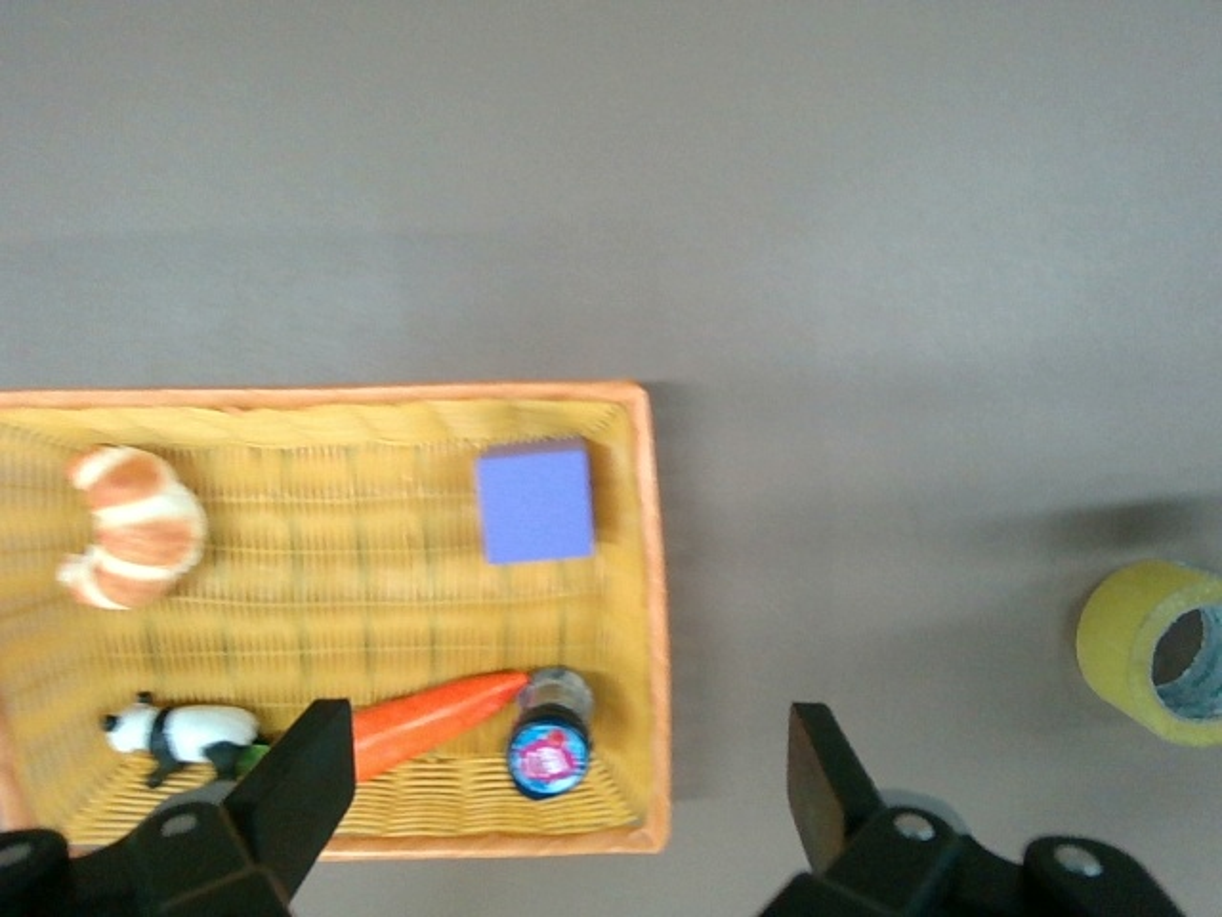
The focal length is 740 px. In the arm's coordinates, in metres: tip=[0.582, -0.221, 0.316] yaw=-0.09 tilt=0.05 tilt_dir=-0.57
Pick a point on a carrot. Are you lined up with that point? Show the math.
Carrot: pixel (436, 719)
Spot straight below the gripper: (580, 530)
Offset right in the image ~ -0.096 m
Offset up in the image ~ -0.129 m
Image right, in the arm's axes = (cos(yaw), sin(yaw)) = (cos(-0.09), sin(-0.09)) = (0.996, -0.090)
Image up, in the arm's axes = (-sin(yaw), cos(yaw)) = (0.090, 0.996)
Move = offset right * image right + offset up * image up = -0.096 * (0.996, -0.090) + (-0.129) * (0.090, 0.996) = (-0.107, -0.120) m
Goal = tip + move = (0.582, -0.221) + (-0.107, -0.120) = (0.475, -0.341) m
Length of the move = sqrt((-0.107)**2 + (-0.120)**2) = 0.161 m
Lined up (within 0.02 m)? 0.161 >= 0.02, so no
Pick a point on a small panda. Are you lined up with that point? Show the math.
Small panda: pixel (182, 732)
Spot straight below the gripper: (580, 530)
Offset right in the image ~ -0.252 m
Offset up in the image ~ -0.130 m
Image right, in the arm's axes = (cos(yaw), sin(yaw)) = (cos(-0.09), sin(-0.09)) = (0.996, -0.090)
Image up, in the arm's axes = (-sin(yaw), cos(yaw)) = (0.090, 0.996)
Move = offset right * image right + offset up * image up = -0.252 * (0.996, -0.090) + (-0.130) * (0.090, 0.996) = (-0.263, -0.107) m
Goal = tip + move = (0.582, -0.221) + (-0.263, -0.107) = (0.319, -0.328) m
Length of the move = sqrt((-0.263)**2 + (-0.107)**2) = 0.284 m
Lined up (within 0.02 m)? 0.284 >= 0.02, so no
